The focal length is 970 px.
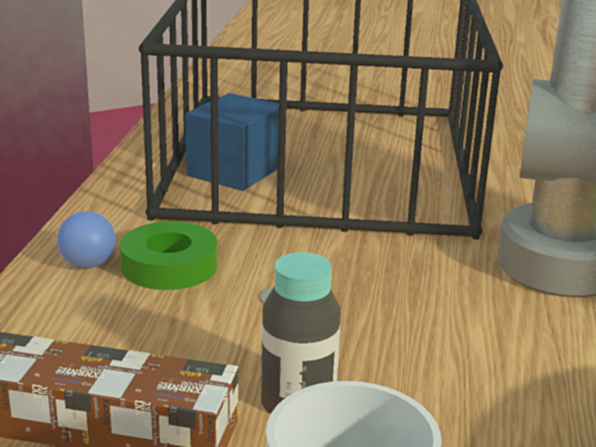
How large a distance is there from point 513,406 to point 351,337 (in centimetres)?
11.2

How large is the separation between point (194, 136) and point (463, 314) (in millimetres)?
291

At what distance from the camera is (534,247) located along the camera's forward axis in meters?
0.661

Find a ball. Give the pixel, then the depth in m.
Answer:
(86, 239), 0.659 m

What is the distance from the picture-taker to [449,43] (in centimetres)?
124.1

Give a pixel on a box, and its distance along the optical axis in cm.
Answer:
(237, 141), 79.1 cm

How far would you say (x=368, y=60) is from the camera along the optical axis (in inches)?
26.95

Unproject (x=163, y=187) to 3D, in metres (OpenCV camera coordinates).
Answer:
(-0.109, -0.029, 0.787)

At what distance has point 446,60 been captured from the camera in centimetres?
68.2

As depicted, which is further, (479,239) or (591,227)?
(479,239)

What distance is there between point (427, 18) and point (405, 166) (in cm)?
54.6

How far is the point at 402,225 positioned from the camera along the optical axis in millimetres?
740

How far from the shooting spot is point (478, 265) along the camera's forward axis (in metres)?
0.704

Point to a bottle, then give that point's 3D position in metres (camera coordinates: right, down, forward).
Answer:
(299, 329), at (0.001, 0.055, 0.508)

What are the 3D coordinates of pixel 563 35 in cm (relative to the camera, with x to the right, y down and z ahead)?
(17.1, -12.1, 62.6)

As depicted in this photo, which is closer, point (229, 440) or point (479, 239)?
point (229, 440)

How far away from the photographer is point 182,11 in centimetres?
84.4

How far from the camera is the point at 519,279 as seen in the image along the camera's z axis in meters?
0.676

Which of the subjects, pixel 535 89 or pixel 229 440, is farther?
pixel 535 89

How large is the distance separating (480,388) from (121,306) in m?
0.237
